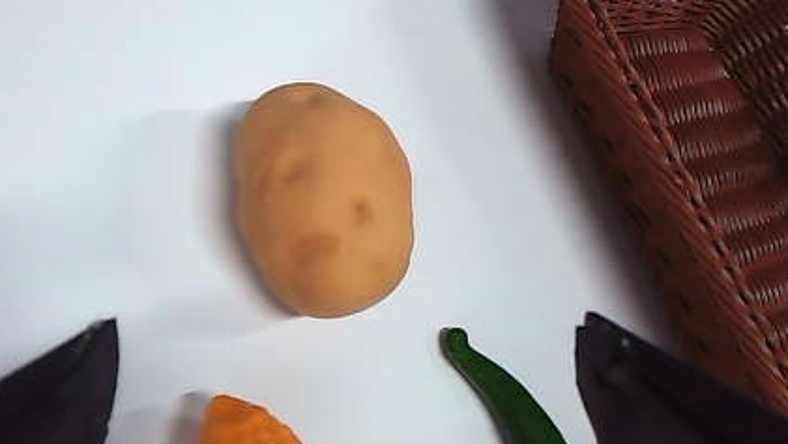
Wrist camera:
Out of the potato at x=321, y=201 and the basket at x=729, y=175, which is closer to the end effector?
The potato

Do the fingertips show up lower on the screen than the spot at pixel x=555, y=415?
No

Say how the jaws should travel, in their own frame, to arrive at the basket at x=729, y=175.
Right: 205 mm / down: 90 mm / forward: 316 mm

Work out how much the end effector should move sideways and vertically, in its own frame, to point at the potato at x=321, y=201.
Left: 10 mm / down: 39 mm

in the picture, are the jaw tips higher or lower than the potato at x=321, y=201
Lower

